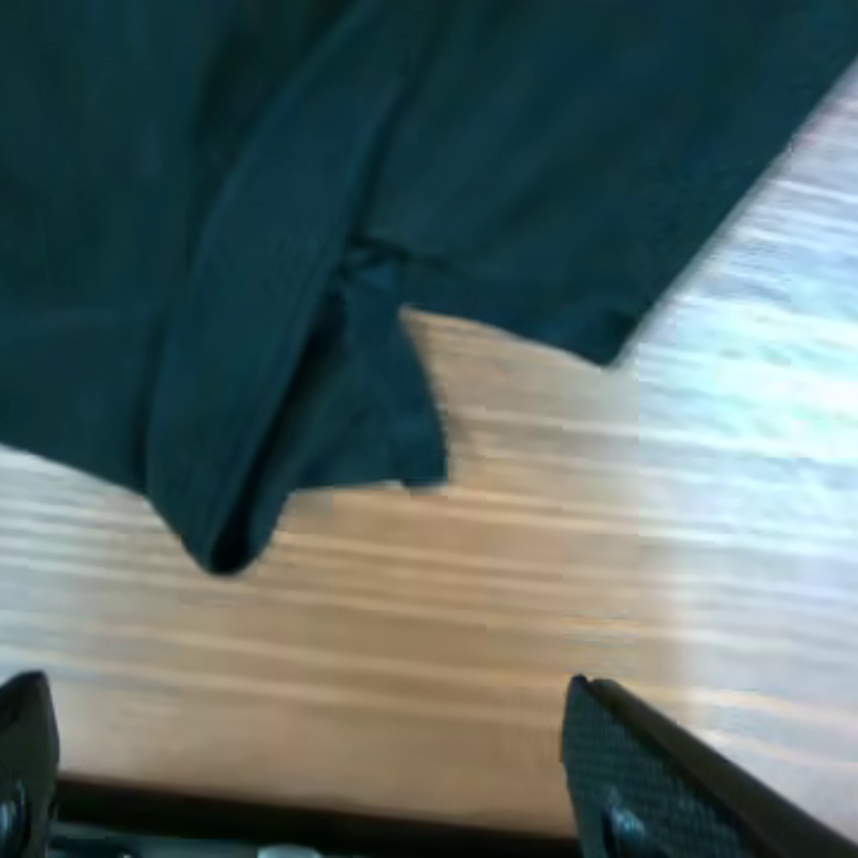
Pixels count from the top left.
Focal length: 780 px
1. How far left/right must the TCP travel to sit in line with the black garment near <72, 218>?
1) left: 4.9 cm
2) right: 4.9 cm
1
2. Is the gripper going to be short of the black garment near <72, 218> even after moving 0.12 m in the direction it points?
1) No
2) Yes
1
